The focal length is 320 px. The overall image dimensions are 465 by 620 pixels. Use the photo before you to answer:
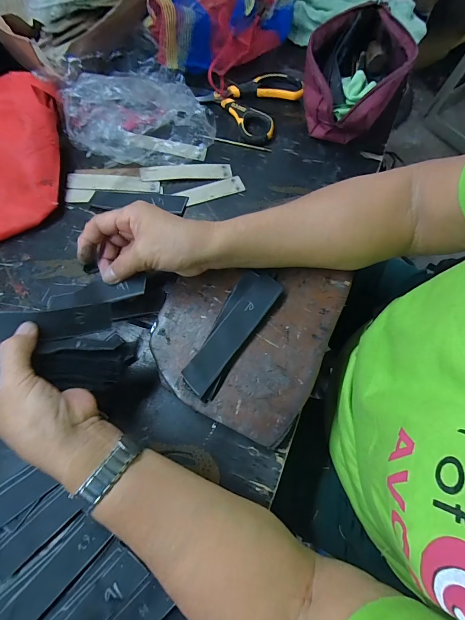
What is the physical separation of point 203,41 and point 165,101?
0.12 m

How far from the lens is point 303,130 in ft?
1.46

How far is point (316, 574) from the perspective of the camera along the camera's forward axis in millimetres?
241

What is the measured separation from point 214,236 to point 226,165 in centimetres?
18.1

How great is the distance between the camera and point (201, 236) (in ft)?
0.97

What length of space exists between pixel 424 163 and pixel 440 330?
0.18m

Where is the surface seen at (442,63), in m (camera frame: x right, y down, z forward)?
(0.903, -1.058, 1.375)

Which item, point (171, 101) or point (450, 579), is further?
point (171, 101)

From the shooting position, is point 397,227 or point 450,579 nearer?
point 450,579

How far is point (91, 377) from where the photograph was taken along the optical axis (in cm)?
27.6

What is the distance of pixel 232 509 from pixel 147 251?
0.23m

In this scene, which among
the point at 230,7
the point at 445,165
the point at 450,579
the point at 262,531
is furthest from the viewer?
the point at 230,7

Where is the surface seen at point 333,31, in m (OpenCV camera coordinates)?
(0.133, -0.367, 0.423)

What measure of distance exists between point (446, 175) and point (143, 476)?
36.0cm

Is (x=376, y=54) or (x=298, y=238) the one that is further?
(x=376, y=54)

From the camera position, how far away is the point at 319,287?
34.5cm

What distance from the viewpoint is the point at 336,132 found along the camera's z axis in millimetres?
419

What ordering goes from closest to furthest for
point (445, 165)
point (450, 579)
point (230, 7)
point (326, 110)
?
point (450, 579), point (445, 165), point (326, 110), point (230, 7)

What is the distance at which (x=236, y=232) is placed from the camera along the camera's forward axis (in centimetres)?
29.8

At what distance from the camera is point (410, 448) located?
0.22 meters

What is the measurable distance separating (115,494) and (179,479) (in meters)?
0.05

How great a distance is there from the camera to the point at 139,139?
17.16 inches

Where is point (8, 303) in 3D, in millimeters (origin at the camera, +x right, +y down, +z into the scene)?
(-260, -8, 373)
